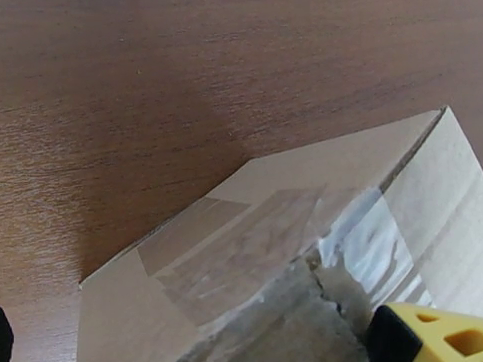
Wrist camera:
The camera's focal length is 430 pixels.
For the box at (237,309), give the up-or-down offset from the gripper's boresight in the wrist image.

Up 1.1cm

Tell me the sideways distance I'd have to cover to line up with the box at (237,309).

Right 0.7cm

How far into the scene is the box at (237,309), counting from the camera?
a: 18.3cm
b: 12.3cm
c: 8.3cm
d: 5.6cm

c: 8.3cm

